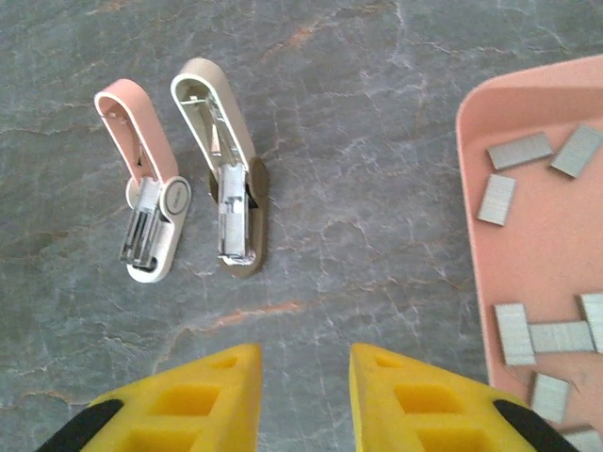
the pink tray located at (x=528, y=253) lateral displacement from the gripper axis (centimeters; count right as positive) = +10.6
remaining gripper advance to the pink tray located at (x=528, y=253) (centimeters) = 8.1
